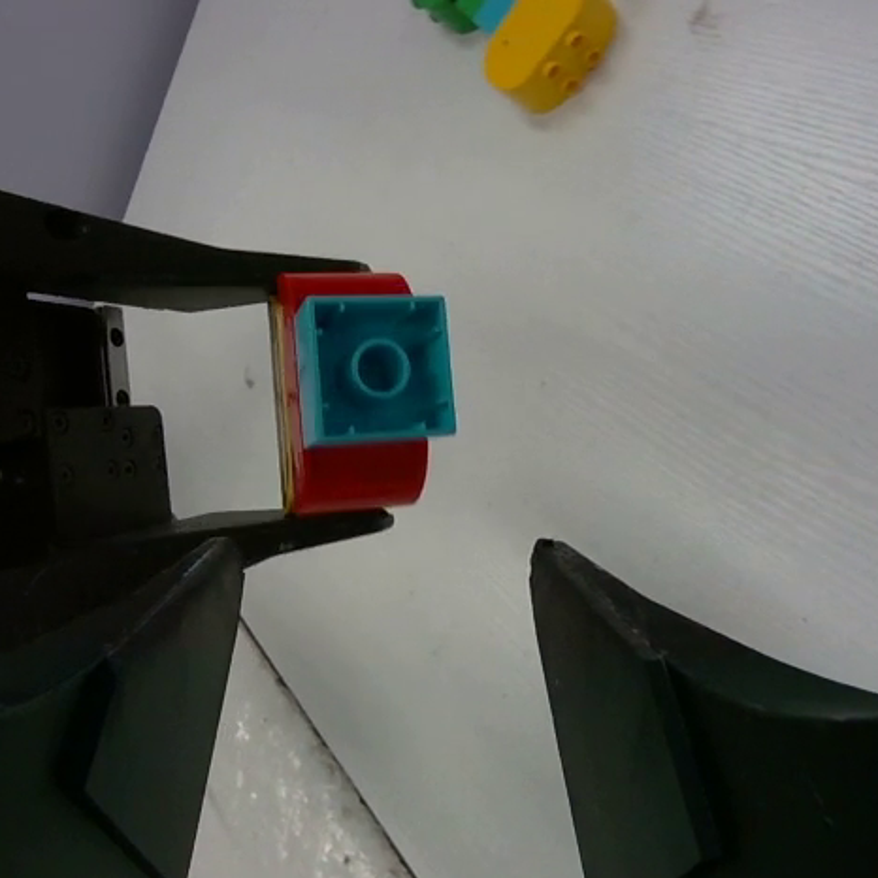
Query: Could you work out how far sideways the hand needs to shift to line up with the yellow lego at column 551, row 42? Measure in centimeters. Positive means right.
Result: 8
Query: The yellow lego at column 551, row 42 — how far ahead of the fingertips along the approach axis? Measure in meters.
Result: 0.29
